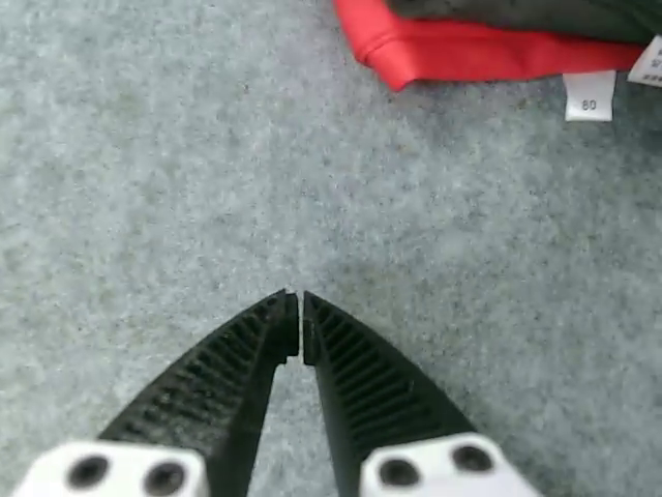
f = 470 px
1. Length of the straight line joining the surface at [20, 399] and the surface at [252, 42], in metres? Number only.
0.133
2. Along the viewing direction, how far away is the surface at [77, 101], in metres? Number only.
0.155
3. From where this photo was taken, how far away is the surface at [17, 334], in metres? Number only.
0.146
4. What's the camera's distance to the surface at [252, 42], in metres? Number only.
0.152
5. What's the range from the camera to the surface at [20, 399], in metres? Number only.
0.145
